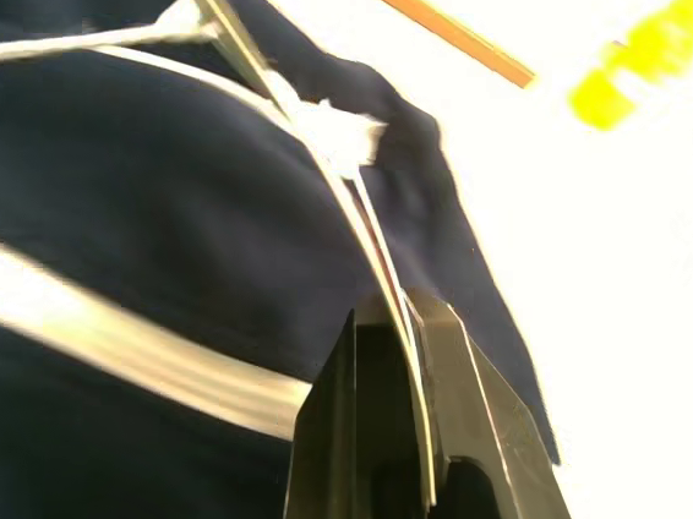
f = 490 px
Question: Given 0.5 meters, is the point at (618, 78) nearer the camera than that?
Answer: yep

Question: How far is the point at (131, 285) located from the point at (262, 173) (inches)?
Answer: Close to 1.4 inches.

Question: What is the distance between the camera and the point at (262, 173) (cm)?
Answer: Roughly 10.9 centimeters from the viewpoint.

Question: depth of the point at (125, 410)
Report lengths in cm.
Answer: Roughly 8.8 centimeters from the viewpoint.

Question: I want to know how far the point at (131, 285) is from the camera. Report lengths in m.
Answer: The camera is 0.097 meters from the point at (131, 285).

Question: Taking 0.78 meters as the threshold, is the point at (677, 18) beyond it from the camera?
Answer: nope

